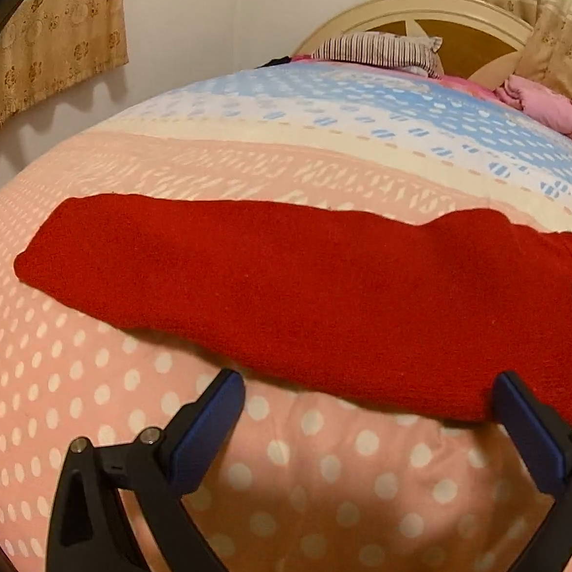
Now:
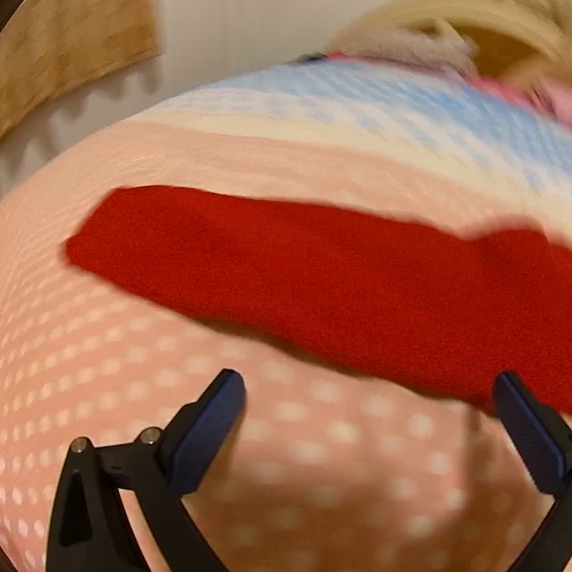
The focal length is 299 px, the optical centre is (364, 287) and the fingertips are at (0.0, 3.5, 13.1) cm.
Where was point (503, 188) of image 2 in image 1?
[465, 181]
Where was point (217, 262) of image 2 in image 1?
[155, 271]
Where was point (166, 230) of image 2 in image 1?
[110, 240]
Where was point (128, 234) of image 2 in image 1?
[74, 246]
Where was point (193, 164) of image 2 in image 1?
[146, 171]
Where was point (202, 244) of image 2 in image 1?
[143, 252]
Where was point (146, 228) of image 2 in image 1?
[92, 238]
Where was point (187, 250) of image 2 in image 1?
[129, 261]
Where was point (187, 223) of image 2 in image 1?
[131, 232]
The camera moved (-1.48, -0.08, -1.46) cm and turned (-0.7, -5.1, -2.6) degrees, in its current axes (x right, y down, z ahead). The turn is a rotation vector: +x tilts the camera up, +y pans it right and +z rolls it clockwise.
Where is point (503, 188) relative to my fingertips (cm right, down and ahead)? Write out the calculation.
Same point in image 1: (465, 181)
Lens distortion: too large to triangulate
Estimated depth ≈ 28.1 cm
Right of the camera ≈ 14.7 cm
Down from the camera ≈ -10.5 cm
From the fingertips = (right, down, depth) - fingertips = (14.7, -10.5, 28.1) - (0.0, 3.5, 13.1) = (14.7, -14.0, 15.0) cm
Between the fingers? no
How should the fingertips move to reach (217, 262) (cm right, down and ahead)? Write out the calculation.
Same point in image 1: (155, 271)
Lens distortion: too large to triangulate
Estimated depth ≈ 15.3 cm
Right of the camera ≈ -8.3 cm
Down from the camera ≈ -1.4 cm
From the fingertips = (right, down, depth) - fingertips = (-8.3, -1.4, 15.3) - (0.0, 3.5, 13.1) = (-8.3, -4.9, 2.2) cm
Between the fingers? no
